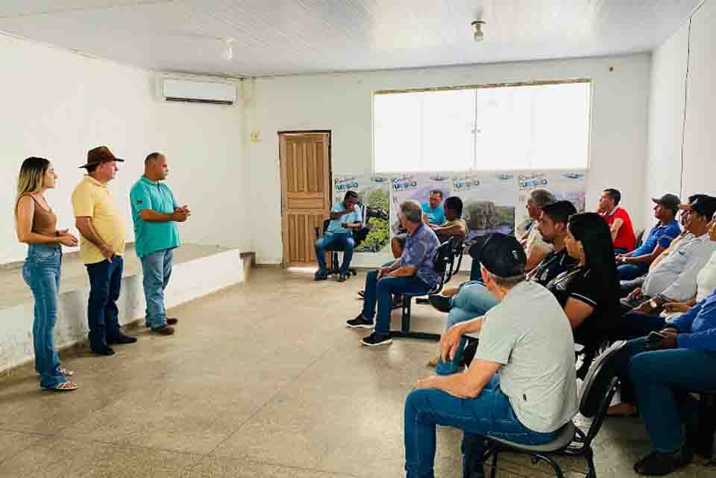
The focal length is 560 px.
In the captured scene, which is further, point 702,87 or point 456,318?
point 702,87

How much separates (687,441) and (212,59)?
6.49m

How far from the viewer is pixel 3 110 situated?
5711 mm

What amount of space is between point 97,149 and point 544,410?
370 centimetres

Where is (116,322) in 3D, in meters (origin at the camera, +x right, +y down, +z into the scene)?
(-2.03, 0.70, 4.68)

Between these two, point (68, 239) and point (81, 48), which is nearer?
point (68, 239)

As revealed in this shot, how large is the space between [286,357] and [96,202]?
186 centimetres

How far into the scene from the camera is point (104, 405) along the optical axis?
135 inches

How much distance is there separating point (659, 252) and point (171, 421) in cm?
394

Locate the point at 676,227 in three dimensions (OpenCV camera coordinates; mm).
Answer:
(2639, -96, 4621)

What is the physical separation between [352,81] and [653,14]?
408 cm

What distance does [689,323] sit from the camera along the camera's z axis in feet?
9.22

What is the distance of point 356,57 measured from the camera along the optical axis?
7.10 m

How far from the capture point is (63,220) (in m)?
6.47

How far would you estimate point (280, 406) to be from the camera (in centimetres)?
339

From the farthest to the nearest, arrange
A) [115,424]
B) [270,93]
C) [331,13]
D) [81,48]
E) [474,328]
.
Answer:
1. [270,93]
2. [81,48]
3. [331,13]
4. [115,424]
5. [474,328]

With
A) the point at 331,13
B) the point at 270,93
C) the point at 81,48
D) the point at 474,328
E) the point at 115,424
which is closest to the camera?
the point at 474,328

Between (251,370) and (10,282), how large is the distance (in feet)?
8.46

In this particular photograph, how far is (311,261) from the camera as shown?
28.5 ft

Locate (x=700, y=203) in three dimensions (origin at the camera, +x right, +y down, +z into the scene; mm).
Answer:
(2128, -220, 3459)

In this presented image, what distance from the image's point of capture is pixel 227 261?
6926 millimetres

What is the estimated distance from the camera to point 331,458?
108 inches

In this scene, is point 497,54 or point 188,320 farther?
point 497,54
